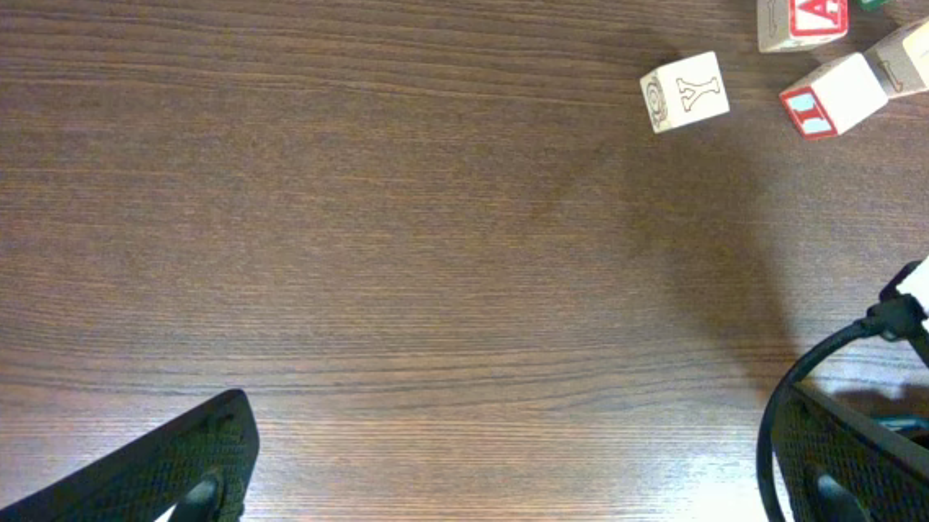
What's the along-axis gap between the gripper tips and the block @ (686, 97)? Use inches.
7.5 inches
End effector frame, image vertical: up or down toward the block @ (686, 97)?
up
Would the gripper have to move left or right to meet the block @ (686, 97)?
right
